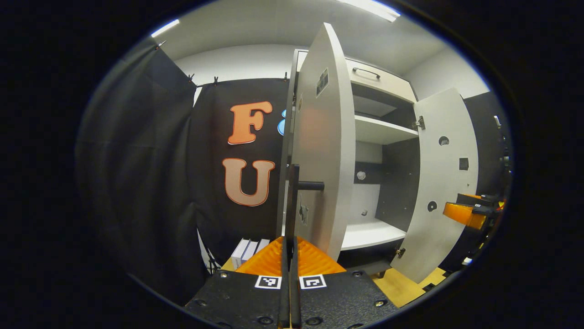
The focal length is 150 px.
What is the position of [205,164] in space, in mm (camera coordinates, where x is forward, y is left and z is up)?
(208, 140, 4)

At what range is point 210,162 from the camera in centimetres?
20.9

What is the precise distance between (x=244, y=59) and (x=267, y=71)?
0.077 meters

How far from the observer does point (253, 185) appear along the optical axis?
215 mm

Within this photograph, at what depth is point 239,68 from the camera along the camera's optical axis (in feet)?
0.732

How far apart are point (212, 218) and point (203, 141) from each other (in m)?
0.148

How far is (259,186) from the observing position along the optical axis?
0.216 metres

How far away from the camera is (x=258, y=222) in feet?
0.713

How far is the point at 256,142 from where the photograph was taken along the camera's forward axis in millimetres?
215

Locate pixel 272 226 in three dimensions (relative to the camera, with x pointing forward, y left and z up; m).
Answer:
(0.220, 0.031, -0.112)

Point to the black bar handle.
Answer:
(294, 201)

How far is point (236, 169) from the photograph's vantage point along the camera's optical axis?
212mm

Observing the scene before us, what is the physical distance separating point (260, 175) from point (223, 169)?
6.0 cm

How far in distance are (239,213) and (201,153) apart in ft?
0.418

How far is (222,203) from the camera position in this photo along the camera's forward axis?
211mm
